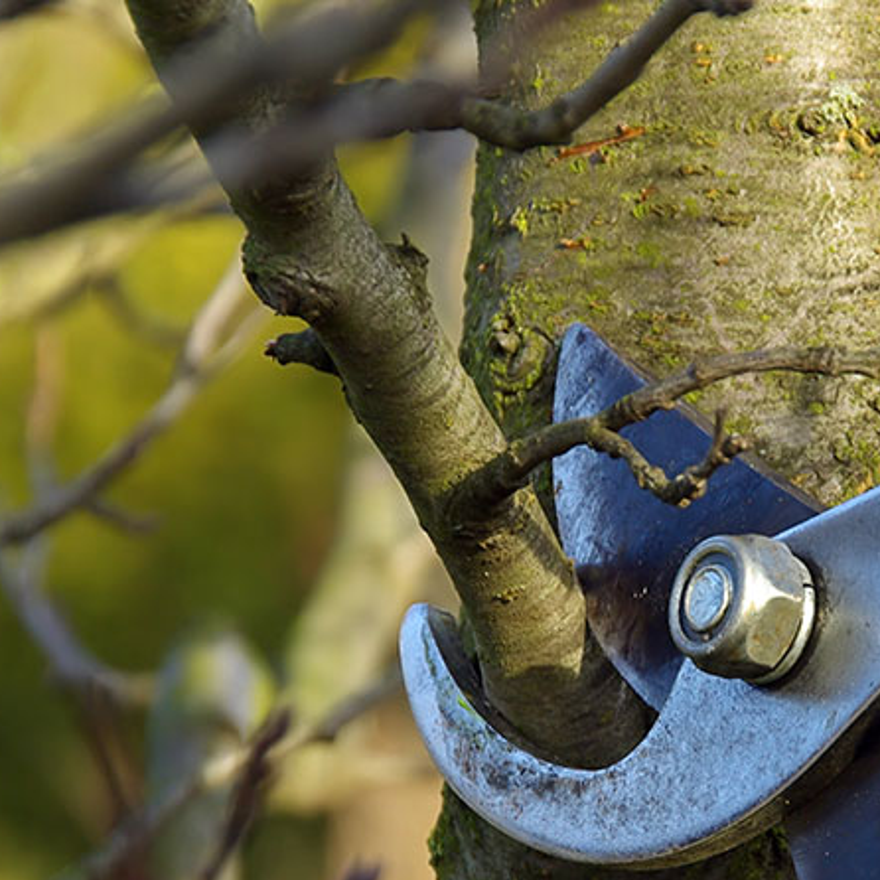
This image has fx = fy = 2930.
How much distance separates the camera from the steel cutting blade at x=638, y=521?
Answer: Approximately 15.5 inches.
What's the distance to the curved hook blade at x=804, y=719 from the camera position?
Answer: Approximately 14.3 inches.
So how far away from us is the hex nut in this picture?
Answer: Approximately 14.0 inches.
